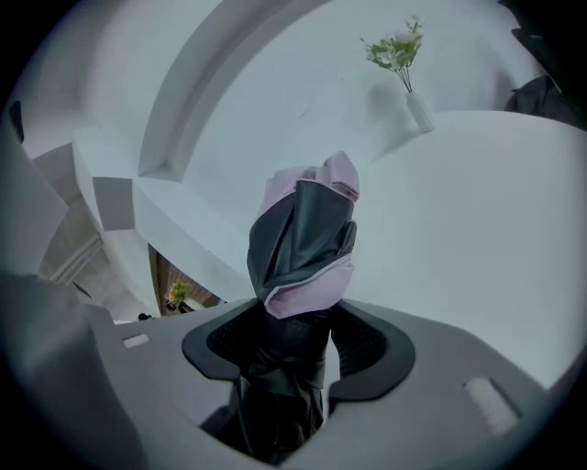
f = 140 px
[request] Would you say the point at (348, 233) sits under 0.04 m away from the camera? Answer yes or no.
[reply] No.
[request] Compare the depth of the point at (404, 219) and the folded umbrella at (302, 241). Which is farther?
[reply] point at (404, 219)
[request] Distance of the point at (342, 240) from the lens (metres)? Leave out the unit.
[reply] 0.094
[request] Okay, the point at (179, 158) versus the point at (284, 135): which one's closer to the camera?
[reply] point at (284, 135)
